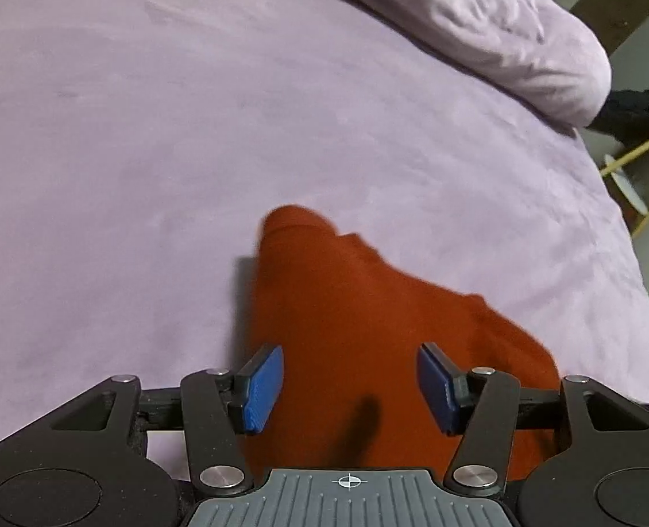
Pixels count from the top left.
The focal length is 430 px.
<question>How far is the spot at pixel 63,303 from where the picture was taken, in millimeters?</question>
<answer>Roughly 195 mm from the viewpoint.</answer>
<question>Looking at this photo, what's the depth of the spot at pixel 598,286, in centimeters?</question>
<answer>I'd say 49.0 cm.</answer>
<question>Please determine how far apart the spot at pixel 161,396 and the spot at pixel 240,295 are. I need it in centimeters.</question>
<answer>Just about 16.2 cm.</answer>
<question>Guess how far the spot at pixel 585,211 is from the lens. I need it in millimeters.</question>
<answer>That's 602 mm.</answer>
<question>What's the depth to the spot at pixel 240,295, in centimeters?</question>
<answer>25.5 cm.</answer>
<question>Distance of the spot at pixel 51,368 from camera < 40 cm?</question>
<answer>yep</answer>
